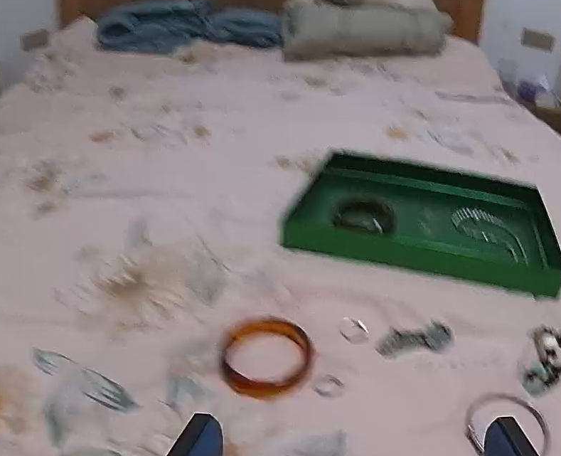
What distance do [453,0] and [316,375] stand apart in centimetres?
179.1

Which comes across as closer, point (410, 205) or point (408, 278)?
point (408, 278)

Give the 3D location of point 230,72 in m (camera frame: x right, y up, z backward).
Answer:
(-0.158, 0.462, -1.245)

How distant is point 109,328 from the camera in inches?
14.20

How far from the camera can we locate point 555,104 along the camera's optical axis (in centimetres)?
151.2

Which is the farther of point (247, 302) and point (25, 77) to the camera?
point (25, 77)

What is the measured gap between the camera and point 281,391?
30.3cm

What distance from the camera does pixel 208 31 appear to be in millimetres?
1421

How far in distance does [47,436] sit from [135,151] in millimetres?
537

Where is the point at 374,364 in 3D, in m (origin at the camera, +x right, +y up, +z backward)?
(0.072, -0.106, -0.324)

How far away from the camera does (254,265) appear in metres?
0.43

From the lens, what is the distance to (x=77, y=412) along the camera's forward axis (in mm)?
283

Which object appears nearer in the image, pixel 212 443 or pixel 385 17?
pixel 212 443

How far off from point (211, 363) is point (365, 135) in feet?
1.80

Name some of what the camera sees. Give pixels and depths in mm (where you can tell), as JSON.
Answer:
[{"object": "dark bead bracelet", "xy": [547, 359]}, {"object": "dark bangle", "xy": [363, 215]}, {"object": "green tray", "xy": [515, 277], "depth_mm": 384}, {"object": "amber bangle", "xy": [264, 365]}, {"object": "watch", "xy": [414, 338], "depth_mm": 344}, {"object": "silver necklace", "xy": [488, 228]}]

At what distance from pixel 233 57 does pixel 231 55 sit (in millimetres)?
32

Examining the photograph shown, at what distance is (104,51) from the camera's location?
4.689 feet

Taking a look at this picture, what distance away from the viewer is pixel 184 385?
30.8 cm
